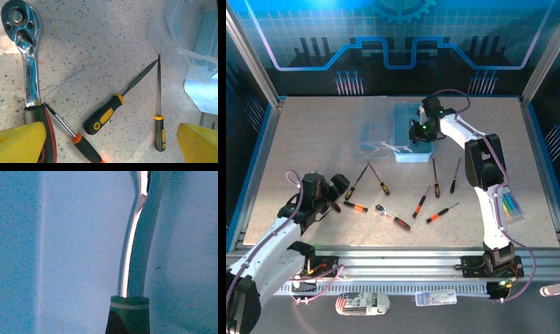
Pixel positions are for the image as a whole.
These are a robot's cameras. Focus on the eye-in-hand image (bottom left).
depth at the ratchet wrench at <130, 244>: 8.2 cm
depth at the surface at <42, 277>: 14.0 cm
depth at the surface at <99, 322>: 12.2 cm
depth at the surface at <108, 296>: 11.8 cm
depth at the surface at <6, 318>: 13.7 cm
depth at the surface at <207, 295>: 9.4 cm
